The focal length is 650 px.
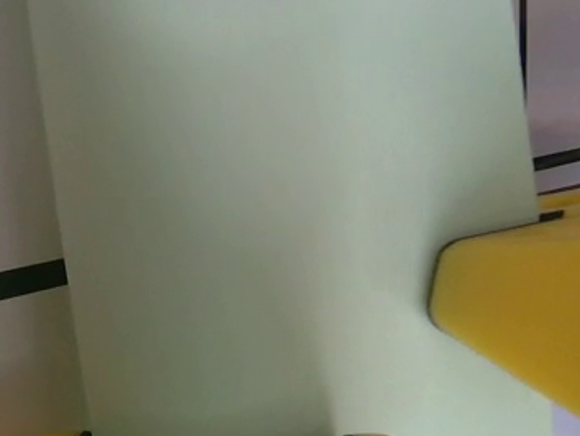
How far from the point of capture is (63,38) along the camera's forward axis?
0.080 metres

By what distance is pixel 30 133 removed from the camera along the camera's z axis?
0.286 ft

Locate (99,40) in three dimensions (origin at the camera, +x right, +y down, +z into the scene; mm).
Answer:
(-24, -22, 79)

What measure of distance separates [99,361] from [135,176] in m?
0.027

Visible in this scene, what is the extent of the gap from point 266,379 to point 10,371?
36 millimetres

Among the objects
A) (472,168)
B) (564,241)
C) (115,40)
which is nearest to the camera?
(115,40)

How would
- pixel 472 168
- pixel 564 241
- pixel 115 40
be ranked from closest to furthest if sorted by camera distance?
1. pixel 115 40
2. pixel 564 241
3. pixel 472 168

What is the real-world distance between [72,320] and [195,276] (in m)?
0.024

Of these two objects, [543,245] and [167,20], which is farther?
[543,245]

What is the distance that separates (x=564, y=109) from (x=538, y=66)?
0.78 inches

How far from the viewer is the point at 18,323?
0.088 meters

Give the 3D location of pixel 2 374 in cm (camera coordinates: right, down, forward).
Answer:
(-4.1, 2.2, 8.7)

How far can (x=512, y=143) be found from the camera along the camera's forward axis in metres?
0.135

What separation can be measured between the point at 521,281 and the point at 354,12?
2.00 inches

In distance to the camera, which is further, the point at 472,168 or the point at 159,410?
the point at 472,168

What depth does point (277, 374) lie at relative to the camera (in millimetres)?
91

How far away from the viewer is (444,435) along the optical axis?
12.9 cm

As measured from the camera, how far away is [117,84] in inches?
3.13

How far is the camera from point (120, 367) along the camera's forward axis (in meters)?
0.085

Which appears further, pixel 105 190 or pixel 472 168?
pixel 472 168

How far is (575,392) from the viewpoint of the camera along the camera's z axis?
0.101m

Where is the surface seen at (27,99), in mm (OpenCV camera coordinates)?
(-36, -17, 86)
